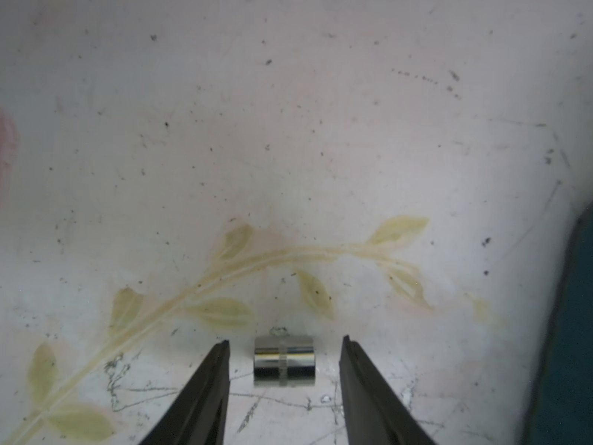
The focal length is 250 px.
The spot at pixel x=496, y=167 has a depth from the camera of 12.1 cm.
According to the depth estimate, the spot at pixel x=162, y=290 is 11.1 cm from the camera.
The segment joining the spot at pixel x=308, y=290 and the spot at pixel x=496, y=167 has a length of 10.4 cm.
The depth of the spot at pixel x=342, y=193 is 11.5 cm.
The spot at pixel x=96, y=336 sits 10.9 cm from the camera.
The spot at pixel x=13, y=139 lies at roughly 10.2 cm from the camera.
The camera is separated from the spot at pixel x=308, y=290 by 11.6 cm.
